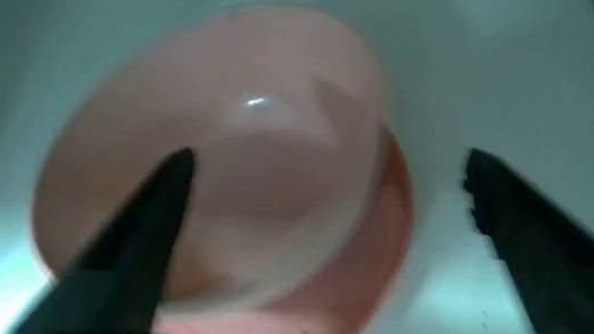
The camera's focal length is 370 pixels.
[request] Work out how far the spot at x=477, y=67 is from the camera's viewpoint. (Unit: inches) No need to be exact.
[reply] Approx. 7in
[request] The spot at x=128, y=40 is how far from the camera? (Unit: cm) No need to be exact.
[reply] Approx. 31cm
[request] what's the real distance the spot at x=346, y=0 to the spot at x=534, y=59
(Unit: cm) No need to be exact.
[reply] Approx. 13cm
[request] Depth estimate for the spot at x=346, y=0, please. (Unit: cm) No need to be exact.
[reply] Approx. 25cm
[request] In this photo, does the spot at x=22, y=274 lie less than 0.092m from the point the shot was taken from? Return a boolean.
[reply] False
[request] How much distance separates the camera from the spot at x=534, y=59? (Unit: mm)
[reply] Approx. 180mm
